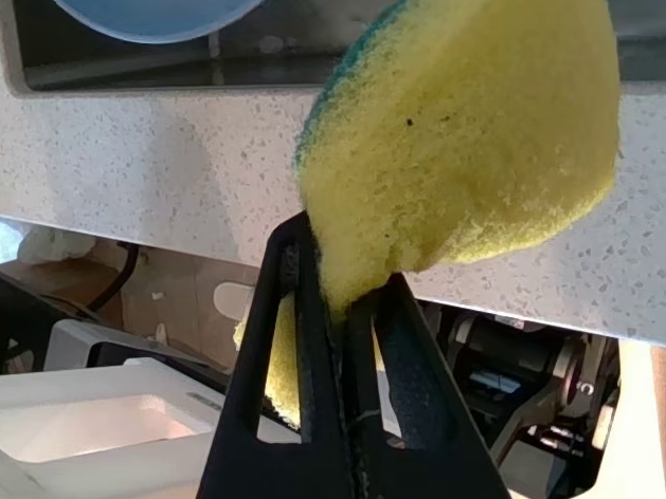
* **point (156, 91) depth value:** 0.423 m
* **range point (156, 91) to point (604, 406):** 0.889 m
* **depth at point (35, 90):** 0.523 m
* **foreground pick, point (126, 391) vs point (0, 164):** point (126, 391)
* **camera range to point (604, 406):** 1.065 m
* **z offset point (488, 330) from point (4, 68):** 0.598 m
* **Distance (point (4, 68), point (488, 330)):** 0.823 m
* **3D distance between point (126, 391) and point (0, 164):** 0.234 m
